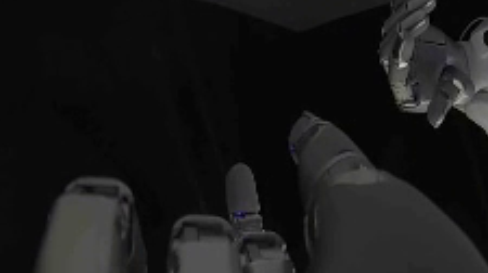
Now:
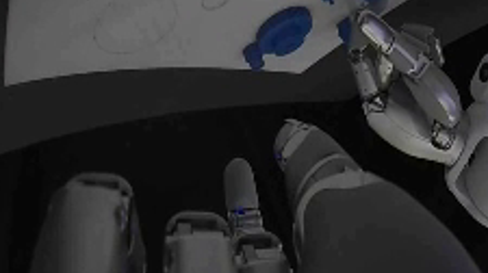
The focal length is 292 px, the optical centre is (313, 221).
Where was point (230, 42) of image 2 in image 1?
out of view
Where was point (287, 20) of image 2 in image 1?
out of view
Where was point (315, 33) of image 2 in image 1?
out of view
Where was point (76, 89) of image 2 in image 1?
out of view
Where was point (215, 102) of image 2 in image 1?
out of view
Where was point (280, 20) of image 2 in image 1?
out of view
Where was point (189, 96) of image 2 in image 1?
out of view
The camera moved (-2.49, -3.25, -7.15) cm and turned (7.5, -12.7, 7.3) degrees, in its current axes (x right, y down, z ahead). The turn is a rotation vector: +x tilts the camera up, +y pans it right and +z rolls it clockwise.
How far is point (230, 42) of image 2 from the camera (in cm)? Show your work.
Match in image 1: out of view, so can't triangulate
Depth ≈ 26.7 cm
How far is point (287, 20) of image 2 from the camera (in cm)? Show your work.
Match in image 1: out of view, so can't triangulate
Depth ≈ 26.0 cm
